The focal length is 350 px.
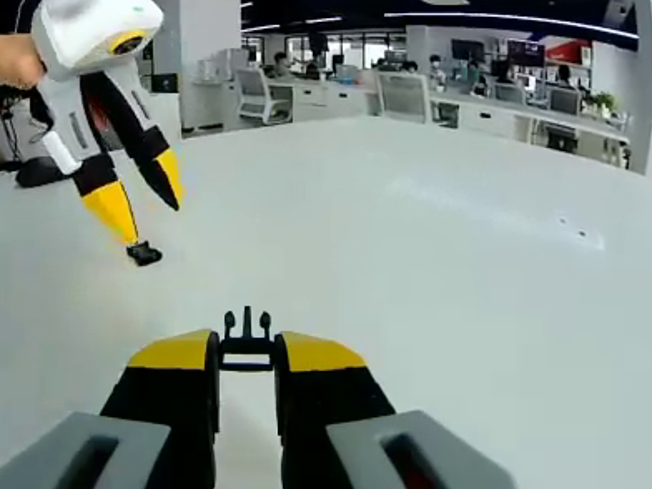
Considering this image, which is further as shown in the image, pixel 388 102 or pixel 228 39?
pixel 228 39

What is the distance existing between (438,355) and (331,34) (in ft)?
18.917

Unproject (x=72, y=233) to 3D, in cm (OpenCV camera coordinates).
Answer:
(-23.5, -0.2, 26.7)

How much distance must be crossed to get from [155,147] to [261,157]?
33.6 centimetres

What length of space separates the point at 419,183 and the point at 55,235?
1.413ft

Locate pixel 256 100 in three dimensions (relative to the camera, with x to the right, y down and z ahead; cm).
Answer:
(-66.6, -144.1, 325.4)

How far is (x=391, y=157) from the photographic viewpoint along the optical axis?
0.573 meters

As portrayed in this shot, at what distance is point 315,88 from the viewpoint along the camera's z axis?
2.771m

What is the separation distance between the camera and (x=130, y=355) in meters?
0.162

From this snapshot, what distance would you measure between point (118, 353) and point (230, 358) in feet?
0.285

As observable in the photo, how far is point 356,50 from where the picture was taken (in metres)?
4.877

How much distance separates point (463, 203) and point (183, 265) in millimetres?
313

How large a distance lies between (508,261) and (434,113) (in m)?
2.350

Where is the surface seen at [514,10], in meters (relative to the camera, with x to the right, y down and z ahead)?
(3.238, -3.353, 4.025)

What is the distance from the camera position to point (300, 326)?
0.203 metres

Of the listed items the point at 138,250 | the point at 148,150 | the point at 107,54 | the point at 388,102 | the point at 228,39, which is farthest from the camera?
the point at 228,39

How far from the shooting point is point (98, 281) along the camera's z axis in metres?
0.213

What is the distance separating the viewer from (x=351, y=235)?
31.1cm

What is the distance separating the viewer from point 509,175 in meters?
0.511

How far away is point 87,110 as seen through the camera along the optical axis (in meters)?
0.178

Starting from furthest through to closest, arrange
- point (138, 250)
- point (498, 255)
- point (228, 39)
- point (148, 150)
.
point (228, 39)
point (498, 255)
point (138, 250)
point (148, 150)

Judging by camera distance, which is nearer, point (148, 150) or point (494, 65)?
point (148, 150)

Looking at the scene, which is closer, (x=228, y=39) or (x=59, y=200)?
(x=59, y=200)
